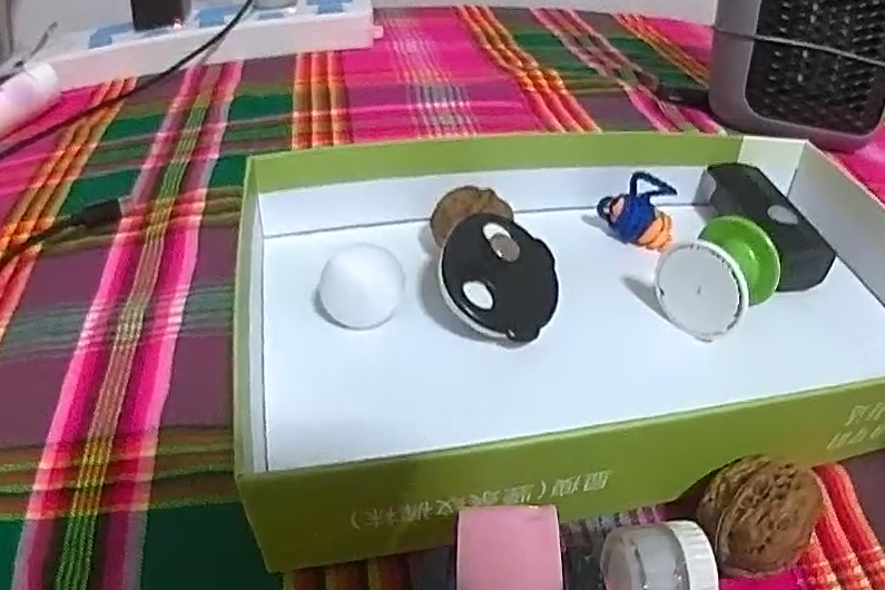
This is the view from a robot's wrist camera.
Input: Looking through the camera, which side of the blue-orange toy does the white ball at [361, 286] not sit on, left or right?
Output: right
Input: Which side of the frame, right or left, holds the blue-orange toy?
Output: right
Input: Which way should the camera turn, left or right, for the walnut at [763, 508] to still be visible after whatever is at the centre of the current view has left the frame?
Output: right
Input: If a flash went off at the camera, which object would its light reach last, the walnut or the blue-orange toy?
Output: the blue-orange toy
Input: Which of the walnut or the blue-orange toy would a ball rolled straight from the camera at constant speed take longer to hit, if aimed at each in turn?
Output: the blue-orange toy
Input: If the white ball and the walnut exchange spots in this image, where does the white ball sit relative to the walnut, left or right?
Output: right
